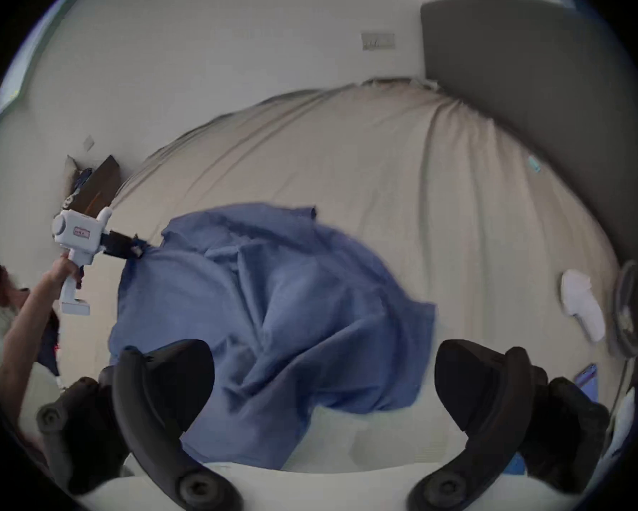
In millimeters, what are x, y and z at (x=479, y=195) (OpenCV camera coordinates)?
(276, -100, 267)

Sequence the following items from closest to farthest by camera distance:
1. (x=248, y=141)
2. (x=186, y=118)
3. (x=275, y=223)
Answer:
(x=275, y=223) < (x=248, y=141) < (x=186, y=118)

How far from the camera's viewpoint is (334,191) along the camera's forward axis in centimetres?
33.8

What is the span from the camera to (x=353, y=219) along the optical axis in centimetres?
29.5

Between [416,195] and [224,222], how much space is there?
0.33 metres

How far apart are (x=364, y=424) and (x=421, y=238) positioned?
0.24m

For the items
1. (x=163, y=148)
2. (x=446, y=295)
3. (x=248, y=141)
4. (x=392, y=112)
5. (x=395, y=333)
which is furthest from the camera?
(x=163, y=148)

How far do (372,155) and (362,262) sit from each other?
0.26m

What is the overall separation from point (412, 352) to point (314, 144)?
0.47 m

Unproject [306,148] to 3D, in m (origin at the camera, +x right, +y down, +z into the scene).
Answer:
(-0.032, -0.256, 0.446)

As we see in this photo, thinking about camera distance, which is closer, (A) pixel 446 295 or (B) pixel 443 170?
(A) pixel 446 295

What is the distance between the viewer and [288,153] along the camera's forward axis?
0.45 m

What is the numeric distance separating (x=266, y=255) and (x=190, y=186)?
1.438 feet

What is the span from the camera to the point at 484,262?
0.21 meters

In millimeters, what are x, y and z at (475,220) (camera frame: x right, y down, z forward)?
(238, -52, 247)

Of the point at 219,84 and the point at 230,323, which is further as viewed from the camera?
the point at 219,84

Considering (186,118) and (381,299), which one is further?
(186,118)

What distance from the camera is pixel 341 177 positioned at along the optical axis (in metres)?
0.36

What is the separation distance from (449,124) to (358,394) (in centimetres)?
63.9

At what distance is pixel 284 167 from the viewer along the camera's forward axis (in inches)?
16.37

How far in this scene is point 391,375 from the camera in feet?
0.55

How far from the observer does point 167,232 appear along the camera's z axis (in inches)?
14.77

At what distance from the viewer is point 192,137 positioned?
0.85 m
